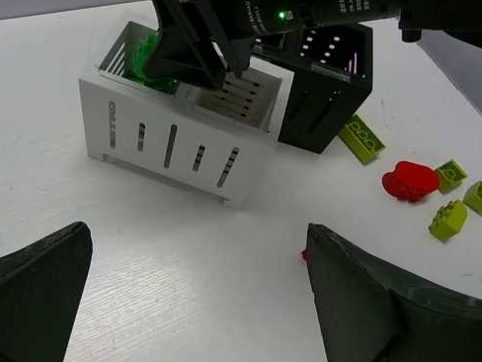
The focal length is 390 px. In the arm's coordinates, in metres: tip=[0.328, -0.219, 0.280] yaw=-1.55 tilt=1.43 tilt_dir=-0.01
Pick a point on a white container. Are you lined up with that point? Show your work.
White container: pixel (205, 139)
Going straight down, the gripper lands at: (146, 344)
Offset right in the picture ≈ 0.032 m
Offset up in the picture ≈ 0.167 m
Picture right, in the arm's axes = (cos(yaw), sin(yaw)) = (cos(-1.55), sin(-1.55)) = (0.021, -1.000)
Picture up, in the arm's axes = (-sin(yaw), cos(yaw)) = (1.000, 0.021)
Move = offset right · picture right + offset up · picture up = 0.032 · (0.021, -1.000) + 0.167 · (1.000, 0.021) = (0.168, -0.028) m
New position = tip + move = (0.328, -0.219) + (0.168, -0.028) = (0.496, -0.247) m
Length of the move = √(0.168² + (-0.028)²) = 0.170 m
Lined up (within 0.02 m)? 0.170 ≥ 0.02, so no
